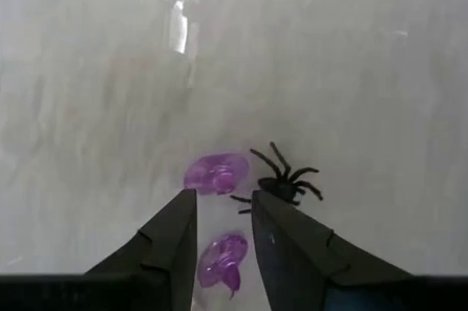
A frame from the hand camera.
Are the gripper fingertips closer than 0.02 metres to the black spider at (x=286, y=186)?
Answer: No.
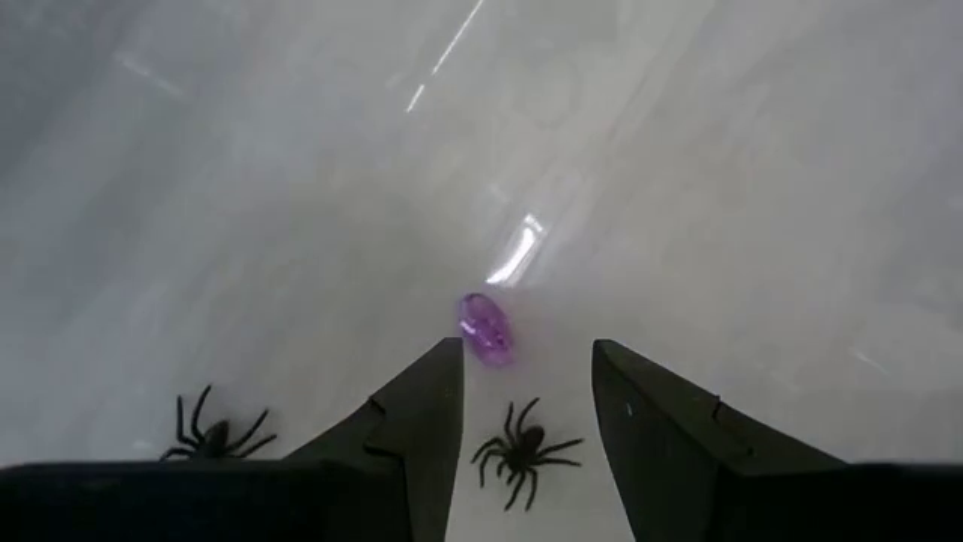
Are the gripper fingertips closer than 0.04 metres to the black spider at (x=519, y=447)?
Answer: No.
